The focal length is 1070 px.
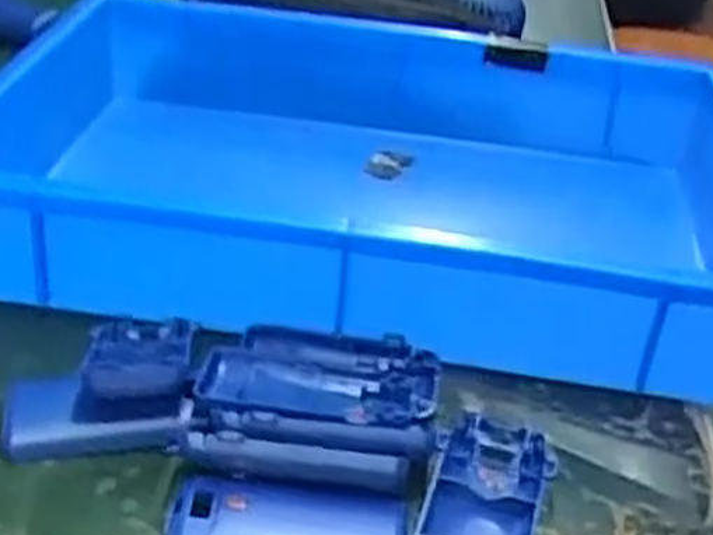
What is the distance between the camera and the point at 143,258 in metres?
0.503

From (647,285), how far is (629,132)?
10.74 inches

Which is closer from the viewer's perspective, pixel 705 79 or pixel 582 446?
pixel 582 446

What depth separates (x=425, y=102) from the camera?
739mm

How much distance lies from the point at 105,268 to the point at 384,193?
0.822 ft

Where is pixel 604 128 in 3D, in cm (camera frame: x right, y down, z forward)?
(16.9, -9.5, 72.8)

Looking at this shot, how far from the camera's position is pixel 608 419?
509mm

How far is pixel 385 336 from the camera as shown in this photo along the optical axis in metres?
0.516

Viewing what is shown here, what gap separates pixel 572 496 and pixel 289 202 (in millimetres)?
337

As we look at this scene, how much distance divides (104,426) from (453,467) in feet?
0.493

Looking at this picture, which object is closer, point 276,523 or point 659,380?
point 276,523

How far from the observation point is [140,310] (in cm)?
52.3

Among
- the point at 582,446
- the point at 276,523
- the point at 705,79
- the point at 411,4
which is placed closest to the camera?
the point at 276,523

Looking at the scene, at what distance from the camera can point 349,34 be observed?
2.391 ft

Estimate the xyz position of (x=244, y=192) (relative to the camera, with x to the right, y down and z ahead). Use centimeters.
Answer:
(-7.7, -5.1, 73.2)

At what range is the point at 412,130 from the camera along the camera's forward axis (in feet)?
2.450

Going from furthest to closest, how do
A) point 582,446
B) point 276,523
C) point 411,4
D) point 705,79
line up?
point 411,4, point 705,79, point 582,446, point 276,523

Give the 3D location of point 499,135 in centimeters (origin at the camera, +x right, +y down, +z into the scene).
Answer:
(9.9, -9.2, 74.1)

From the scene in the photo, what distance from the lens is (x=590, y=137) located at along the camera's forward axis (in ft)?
2.405

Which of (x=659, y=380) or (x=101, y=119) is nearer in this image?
(x=659, y=380)

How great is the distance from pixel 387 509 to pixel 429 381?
0.080 meters

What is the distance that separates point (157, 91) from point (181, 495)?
1.254 feet

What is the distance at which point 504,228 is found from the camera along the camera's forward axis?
2.522 ft
